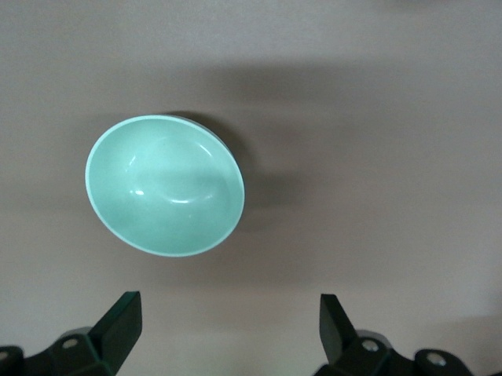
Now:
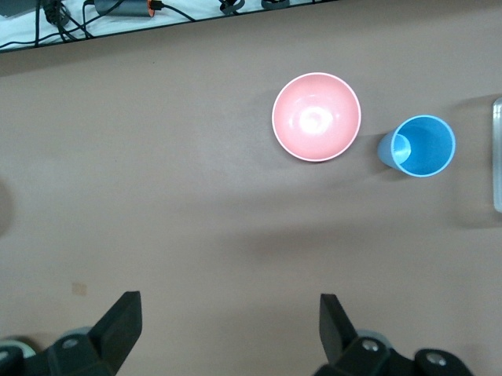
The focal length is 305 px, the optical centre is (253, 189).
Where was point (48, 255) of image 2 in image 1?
out of view
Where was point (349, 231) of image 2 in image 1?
[397, 110]
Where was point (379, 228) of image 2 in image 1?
[452, 111]
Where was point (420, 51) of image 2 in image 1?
out of view
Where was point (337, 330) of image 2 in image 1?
on the gripper
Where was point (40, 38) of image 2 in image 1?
out of view
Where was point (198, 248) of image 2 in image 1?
[103, 116]
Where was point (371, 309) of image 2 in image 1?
[394, 240]
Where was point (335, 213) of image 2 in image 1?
[380, 71]
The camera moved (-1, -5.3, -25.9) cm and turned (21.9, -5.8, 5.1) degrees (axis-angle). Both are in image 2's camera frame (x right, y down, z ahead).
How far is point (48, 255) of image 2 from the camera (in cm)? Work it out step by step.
Same point in image 1: out of view, so can't triangulate
Estimated depth: about 58.3 cm
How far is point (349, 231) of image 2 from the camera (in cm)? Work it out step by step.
Same point in image 1: (397, 110)
Lens distortion: small
Corrected for the turn = (397, 110) rotated by (-21.9, 5.8, -5.1) degrees = (429, 213)
Shift in x = 429 - 349 = 80 px
Pixels from centre = 429 - 253 = 176 px
Depth = (focal length * move right - pixels from centre * move ahead) / shift = (305 * (-1) - 176 * (-25.9)) / 80 = (-305 - (-4558.4)) / 80 = 4253.4 / 80 = 53.2 cm
